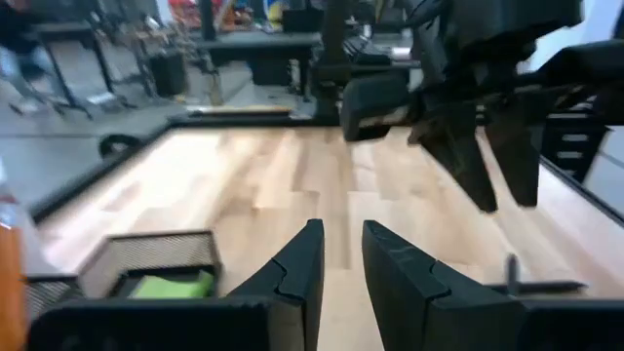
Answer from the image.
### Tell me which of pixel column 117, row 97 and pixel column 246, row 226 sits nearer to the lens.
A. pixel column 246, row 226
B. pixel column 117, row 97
A.

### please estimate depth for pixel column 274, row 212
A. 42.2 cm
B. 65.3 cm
A.

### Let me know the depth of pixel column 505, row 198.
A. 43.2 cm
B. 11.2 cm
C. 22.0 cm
A.

